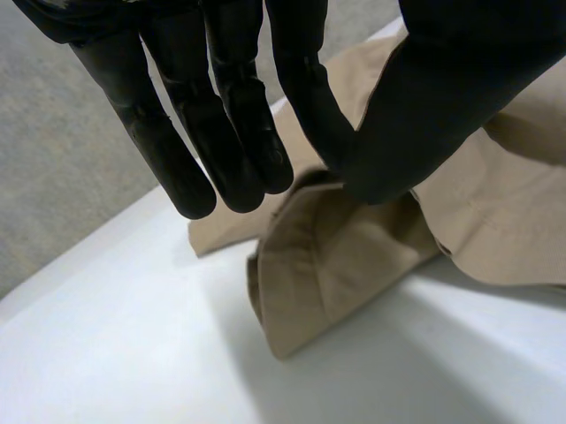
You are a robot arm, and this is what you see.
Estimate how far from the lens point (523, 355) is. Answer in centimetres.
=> About 13.4 cm
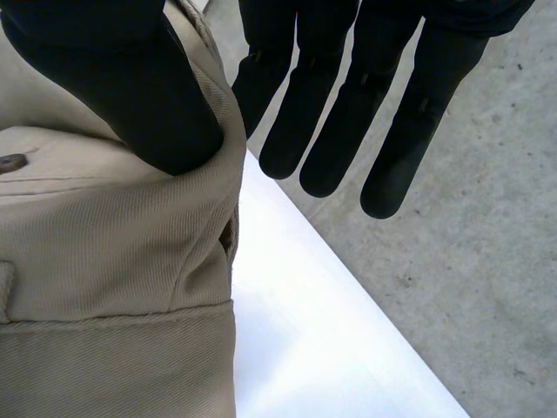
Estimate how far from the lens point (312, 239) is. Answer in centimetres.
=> About 64.6 cm
